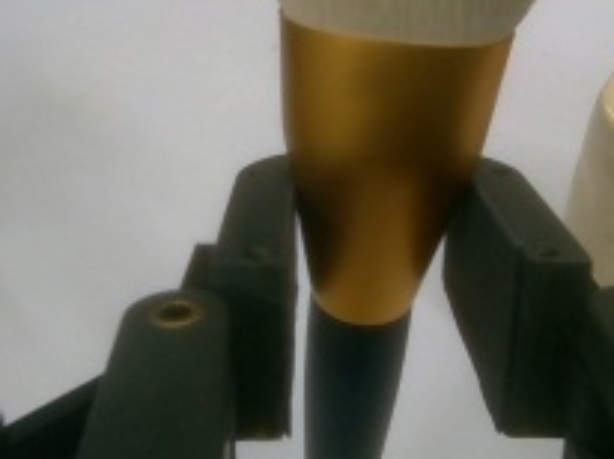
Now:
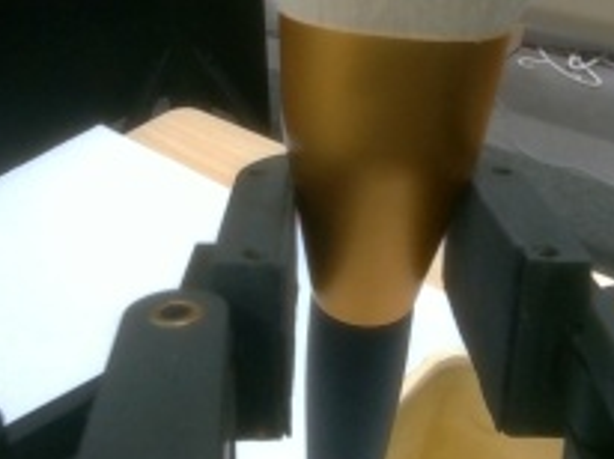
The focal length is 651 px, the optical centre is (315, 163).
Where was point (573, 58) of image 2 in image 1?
out of view
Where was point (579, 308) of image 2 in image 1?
on the gripper
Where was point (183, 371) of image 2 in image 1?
on the gripper
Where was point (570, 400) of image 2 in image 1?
on the gripper
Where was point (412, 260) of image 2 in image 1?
on the gripper
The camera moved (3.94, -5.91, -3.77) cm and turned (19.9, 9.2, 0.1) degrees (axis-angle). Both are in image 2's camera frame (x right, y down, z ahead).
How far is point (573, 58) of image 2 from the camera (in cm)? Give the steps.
In image 1: out of view, so can't triangulate
Depth by eye: about 205.0 cm
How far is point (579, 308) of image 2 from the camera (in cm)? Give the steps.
In image 1: it moves with the camera, so can't triangulate
Depth by eye: about 7.2 cm
